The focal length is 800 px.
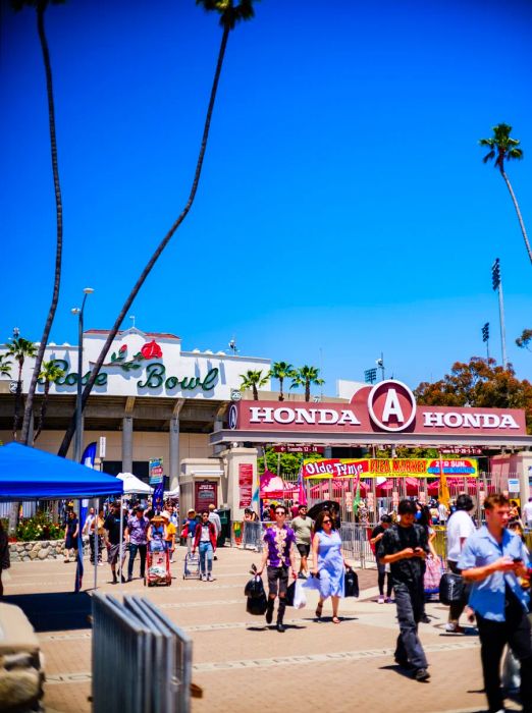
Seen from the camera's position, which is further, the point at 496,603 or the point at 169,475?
the point at 169,475

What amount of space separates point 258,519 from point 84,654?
19.9 metres

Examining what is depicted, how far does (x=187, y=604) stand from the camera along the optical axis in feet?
47.2

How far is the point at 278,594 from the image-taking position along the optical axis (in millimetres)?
11422

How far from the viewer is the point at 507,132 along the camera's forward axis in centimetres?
4025

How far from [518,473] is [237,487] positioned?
553 inches

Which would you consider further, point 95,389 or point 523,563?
point 95,389

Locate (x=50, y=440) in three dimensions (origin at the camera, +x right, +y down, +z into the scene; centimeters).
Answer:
(-1790, 698, 6644)

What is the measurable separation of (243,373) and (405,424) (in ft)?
90.0

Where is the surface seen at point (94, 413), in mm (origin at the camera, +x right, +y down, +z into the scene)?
(-13706, 4515, 63844)

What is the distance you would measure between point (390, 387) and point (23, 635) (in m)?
37.2

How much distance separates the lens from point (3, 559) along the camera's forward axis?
13.6m

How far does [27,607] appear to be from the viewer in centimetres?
1407

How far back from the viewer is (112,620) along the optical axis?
553 centimetres

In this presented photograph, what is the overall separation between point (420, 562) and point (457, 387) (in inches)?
2492

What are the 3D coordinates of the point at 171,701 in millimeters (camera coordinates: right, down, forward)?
(-541, 1981, 4594)

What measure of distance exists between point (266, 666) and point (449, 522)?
11.2ft

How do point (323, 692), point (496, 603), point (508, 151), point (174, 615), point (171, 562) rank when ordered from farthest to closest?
1. point (508, 151)
2. point (171, 562)
3. point (174, 615)
4. point (323, 692)
5. point (496, 603)

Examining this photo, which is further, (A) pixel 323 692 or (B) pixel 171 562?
(B) pixel 171 562

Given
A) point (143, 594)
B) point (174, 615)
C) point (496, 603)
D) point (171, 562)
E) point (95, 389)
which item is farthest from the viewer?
point (95, 389)

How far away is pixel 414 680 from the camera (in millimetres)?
7992

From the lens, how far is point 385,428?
138ft

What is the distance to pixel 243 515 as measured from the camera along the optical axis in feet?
112
